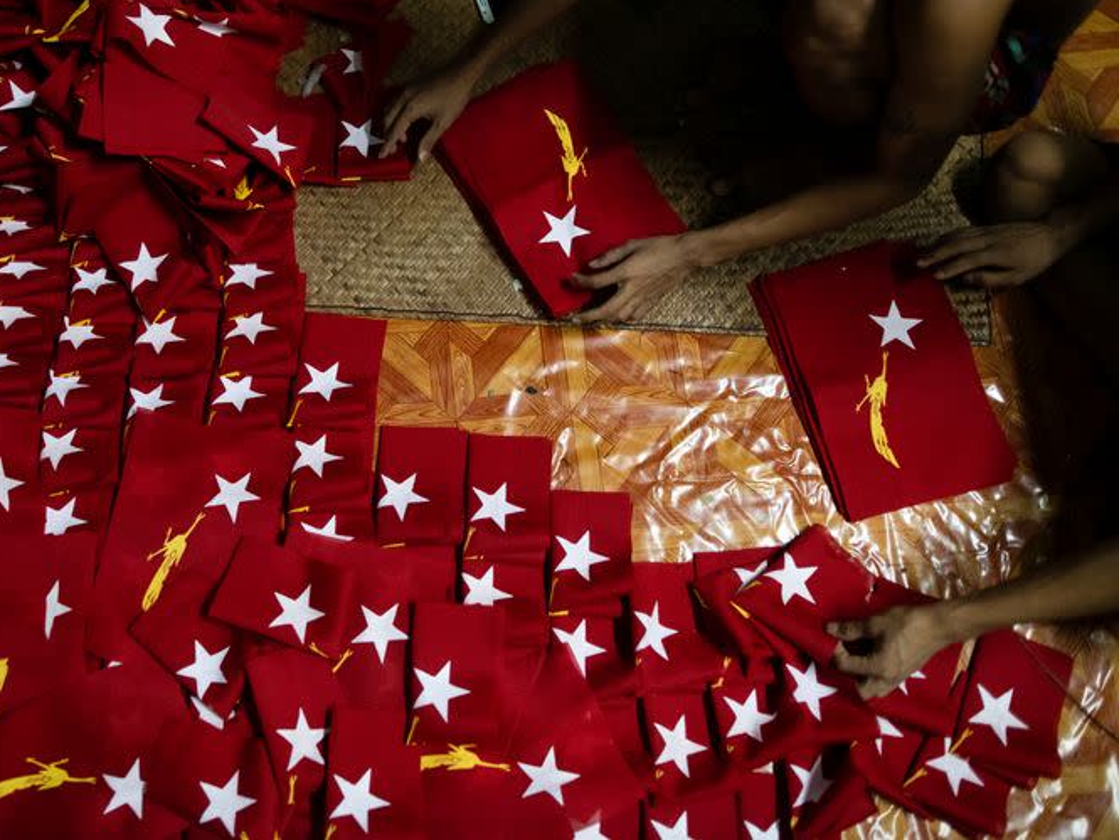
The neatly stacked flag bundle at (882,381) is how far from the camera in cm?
147 cm
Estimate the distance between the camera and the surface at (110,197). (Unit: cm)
148 cm
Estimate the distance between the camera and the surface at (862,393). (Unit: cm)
146 cm
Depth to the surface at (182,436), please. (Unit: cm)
139 cm
